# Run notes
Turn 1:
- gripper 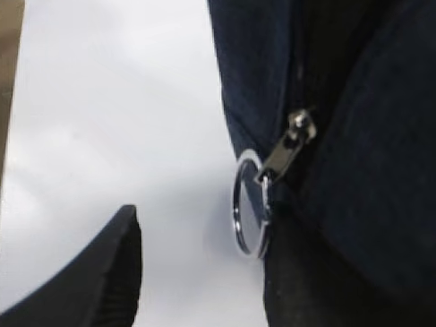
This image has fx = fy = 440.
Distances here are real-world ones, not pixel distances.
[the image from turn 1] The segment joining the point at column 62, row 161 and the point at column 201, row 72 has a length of 94 millimetres.
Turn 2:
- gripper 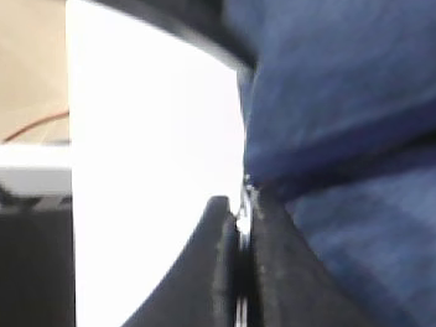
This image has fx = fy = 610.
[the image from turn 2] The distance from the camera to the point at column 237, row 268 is 98 millimetres.
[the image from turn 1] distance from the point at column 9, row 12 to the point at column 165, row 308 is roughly 1696 millimetres
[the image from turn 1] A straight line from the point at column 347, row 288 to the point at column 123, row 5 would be 267 millimetres long.
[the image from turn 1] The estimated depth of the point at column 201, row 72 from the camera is 257 millimetres.
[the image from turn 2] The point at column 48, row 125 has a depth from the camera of 1305 millimetres.
